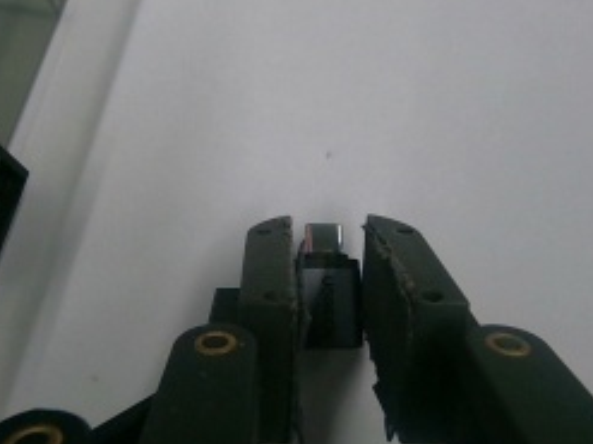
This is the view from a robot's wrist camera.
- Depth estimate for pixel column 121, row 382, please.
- 11.1 cm
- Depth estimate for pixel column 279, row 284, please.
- 7.8 cm
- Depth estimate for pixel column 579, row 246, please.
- 12.9 cm
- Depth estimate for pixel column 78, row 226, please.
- 12.1 cm
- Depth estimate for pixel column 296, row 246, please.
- 11.7 cm
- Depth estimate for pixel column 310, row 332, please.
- 9.1 cm
